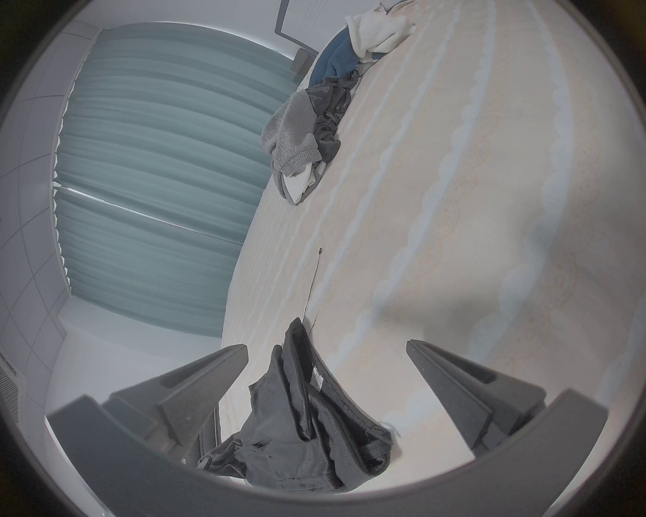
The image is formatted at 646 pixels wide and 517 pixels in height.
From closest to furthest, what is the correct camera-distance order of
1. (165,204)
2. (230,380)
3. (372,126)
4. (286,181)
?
(230,380) < (372,126) < (286,181) < (165,204)

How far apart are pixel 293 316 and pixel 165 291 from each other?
2.223 m

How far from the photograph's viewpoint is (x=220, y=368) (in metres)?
0.064

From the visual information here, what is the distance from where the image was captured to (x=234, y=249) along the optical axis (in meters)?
1.641

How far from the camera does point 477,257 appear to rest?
0.260 feet

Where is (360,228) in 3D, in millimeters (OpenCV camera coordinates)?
(39, -31, 176)

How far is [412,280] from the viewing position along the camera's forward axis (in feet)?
0.374

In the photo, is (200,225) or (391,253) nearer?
(391,253)

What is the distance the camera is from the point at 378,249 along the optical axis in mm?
148

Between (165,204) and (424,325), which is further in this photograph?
(165,204)

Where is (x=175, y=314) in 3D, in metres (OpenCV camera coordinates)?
(-1.875, 0.707, 1.764)

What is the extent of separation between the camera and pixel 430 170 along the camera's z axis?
0.118 m

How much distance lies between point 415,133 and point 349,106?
10.22 inches

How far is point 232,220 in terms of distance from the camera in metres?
1.487

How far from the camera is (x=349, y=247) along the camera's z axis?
18.3 centimetres

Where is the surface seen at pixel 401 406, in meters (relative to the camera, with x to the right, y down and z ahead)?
(0.052, 0.097, 0.087)

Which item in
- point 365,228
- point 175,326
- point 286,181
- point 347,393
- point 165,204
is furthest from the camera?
point 175,326

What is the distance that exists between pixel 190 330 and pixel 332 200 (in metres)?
2.761

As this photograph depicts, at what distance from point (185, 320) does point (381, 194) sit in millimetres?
2664

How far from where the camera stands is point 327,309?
7.34 inches

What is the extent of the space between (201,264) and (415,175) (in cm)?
198.6

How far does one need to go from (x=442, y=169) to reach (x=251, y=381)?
0.499m

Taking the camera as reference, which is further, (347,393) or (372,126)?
(372,126)
